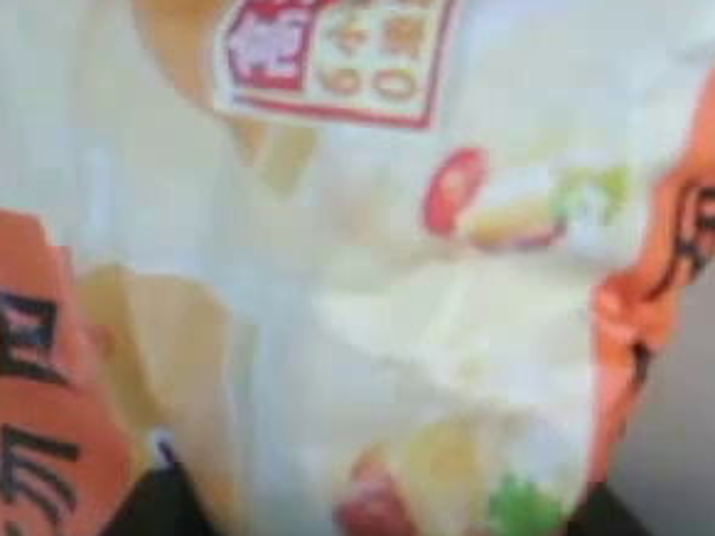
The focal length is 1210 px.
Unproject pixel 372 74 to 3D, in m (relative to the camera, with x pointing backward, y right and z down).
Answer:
(-0.086, 0.001, -0.014)

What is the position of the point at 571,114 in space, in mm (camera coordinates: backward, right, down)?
(-82, 15, -10)

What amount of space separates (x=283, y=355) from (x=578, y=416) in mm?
22

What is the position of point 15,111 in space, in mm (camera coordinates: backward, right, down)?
(-108, -30, -14)

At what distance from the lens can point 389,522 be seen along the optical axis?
8.9 cm

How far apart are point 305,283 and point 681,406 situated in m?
0.051

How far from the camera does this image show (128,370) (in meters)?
0.104

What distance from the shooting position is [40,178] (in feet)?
0.355

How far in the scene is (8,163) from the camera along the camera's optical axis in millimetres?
110

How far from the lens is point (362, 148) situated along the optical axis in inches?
3.34

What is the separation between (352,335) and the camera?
0.086 meters

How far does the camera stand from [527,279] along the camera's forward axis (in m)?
0.084

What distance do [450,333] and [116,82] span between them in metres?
0.036

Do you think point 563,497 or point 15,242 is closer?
point 563,497

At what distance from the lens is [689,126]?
0.082 meters

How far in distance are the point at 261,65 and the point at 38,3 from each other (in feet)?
0.087

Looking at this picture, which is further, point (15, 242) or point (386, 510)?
point (15, 242)

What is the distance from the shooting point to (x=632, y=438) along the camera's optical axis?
12.5cm

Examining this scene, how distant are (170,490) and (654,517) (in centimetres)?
4.9

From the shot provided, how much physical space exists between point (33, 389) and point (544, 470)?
0.052m

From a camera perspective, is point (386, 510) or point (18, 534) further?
point (18, 534)
